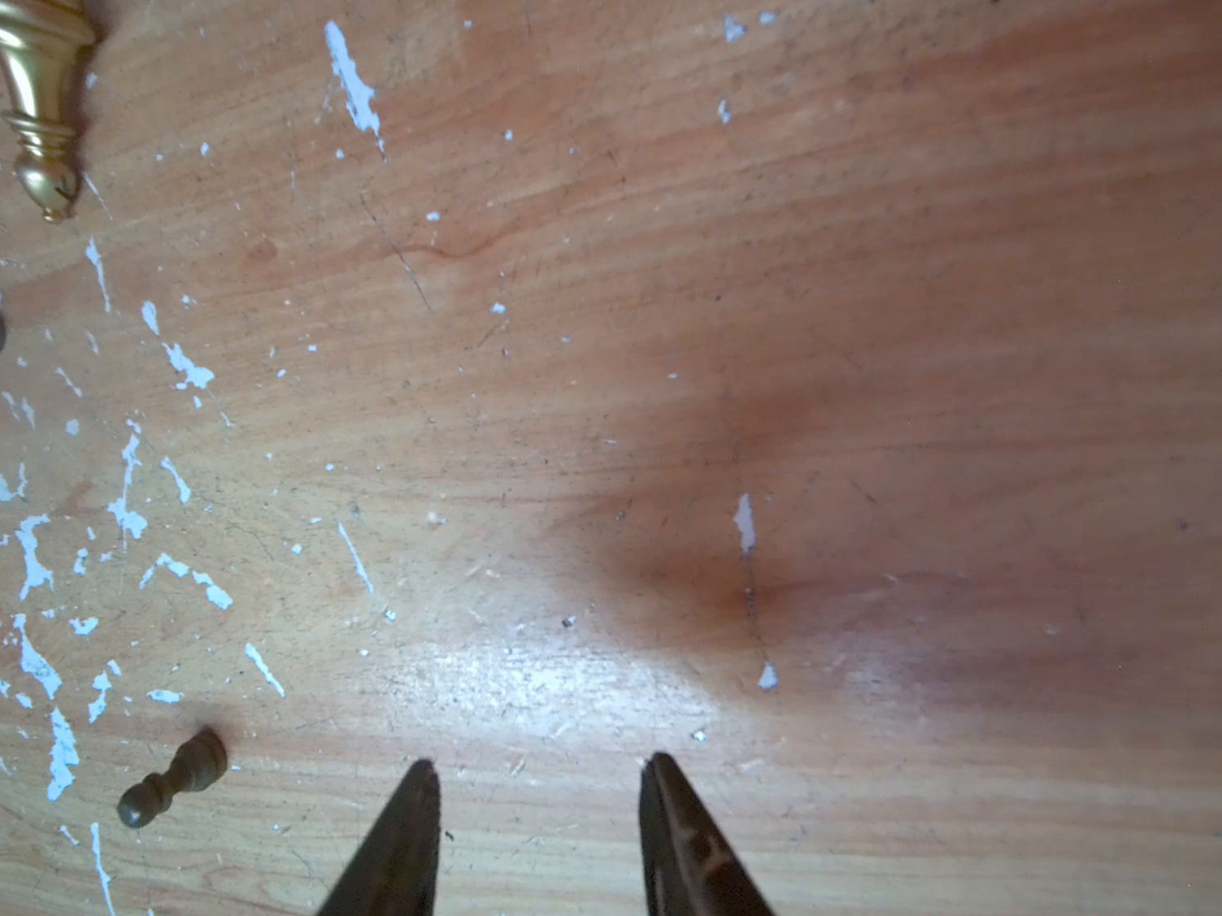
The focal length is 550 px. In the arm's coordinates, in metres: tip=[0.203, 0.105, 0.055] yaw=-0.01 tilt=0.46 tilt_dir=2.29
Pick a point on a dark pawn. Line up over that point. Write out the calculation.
Dark pawn: pixel (196, 770)
Where the gripper would land: (604, 669)
Offset right in the image ~ -0.129 m
Offset up in the image ~ -0.047 m
Image right, in the arm's axes = (cos(yaw), sin(yaw)) = (cos(-0.01), sin(-0.01)) = (1.000, -0.010)
Image up, in the arm's axes = (-sin(yaw), cos(yaw)) = (0.010, 1.000)
Move = offset right * image right + offset up * image up = -0.129 * (1.000, -0.010) + (-0.047) * (0.010, 1.000) = (-0.129, -0.046) m
Target = tip + move = (0.203, 0.105) + (-0.129, -0.046) = (0.074, 0.059) m
Distance to move = sqrt((-0.129)**2 + (-0.046)**2) = 0.137 m
Lined up already (within 0.02 m)? 0.137 >= 0.02, so no
